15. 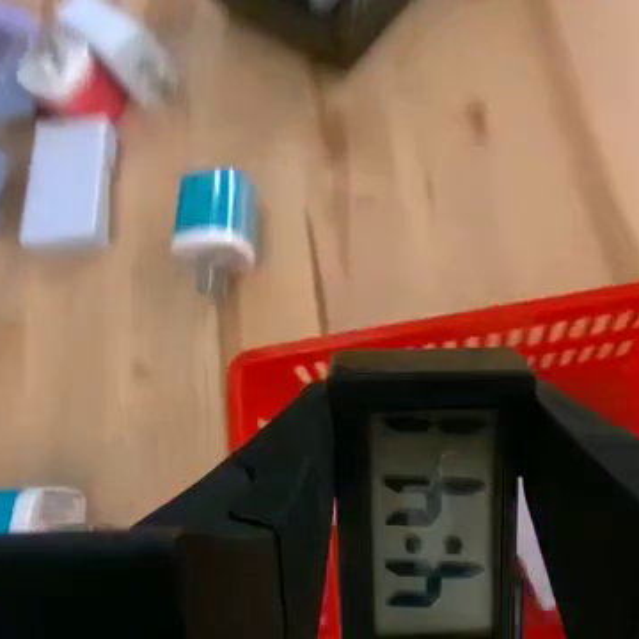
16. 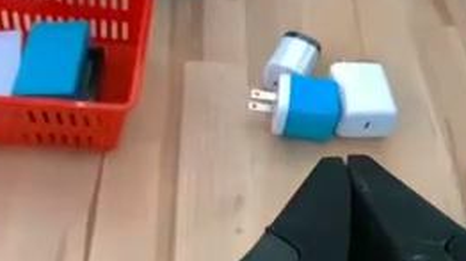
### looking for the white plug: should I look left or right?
right

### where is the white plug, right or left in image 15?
left

